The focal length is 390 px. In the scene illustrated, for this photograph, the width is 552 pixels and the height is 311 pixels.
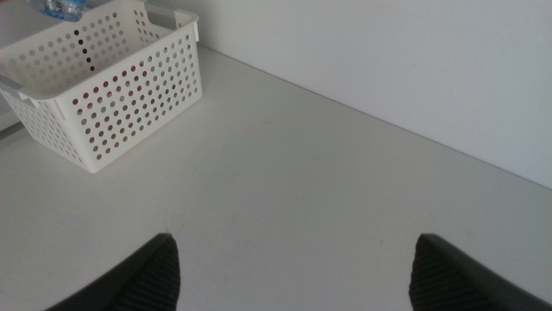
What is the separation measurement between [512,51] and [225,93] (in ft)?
1.498

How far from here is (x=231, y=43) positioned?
0.745 metres

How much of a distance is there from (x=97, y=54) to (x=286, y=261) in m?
0.493

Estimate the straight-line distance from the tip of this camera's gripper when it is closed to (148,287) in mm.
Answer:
44

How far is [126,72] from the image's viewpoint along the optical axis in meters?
0.533

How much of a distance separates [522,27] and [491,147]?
0.562 feet

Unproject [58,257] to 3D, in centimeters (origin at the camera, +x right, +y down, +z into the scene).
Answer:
(-25.1, 11.9, 46.4)

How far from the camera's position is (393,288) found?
0.419 m

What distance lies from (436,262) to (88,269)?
0.444 metres

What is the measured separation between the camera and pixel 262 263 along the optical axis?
0.447 metres

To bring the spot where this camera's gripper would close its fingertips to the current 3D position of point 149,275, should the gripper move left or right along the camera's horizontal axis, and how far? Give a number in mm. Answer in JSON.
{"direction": "left", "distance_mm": 37}

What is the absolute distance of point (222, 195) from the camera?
1.735 feet

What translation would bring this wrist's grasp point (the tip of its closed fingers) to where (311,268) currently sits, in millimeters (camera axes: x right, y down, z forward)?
(39, 93, 322)

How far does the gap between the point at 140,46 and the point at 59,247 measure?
1.298 ft

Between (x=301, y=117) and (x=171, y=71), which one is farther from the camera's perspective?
(x=301, y=117)

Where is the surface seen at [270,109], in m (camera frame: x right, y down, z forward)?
(0.000, -0.084, 0.679)

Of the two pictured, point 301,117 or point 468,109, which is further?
point 301,117

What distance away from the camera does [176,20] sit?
63.5 centimetres

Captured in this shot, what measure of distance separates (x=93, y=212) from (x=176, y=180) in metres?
0.113

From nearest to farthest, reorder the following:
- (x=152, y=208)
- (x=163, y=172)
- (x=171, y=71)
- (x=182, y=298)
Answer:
(x=182, y=298) < (x=152, y=208) < (x=163, y=172) < (x=171, y=71)

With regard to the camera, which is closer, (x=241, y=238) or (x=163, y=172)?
(x=241, y=238)

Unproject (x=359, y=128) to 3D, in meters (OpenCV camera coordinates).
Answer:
(0.143, -0.047, 0.625)

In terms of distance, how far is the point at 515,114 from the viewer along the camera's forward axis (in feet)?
1.586

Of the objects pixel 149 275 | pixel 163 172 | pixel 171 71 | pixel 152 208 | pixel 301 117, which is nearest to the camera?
pixel 149 275

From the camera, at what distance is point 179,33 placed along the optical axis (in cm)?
58.8

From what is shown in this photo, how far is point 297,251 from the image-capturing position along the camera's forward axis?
45.8 cm

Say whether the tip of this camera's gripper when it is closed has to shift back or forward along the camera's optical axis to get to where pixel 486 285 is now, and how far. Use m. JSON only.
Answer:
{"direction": "back", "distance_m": 0.034}
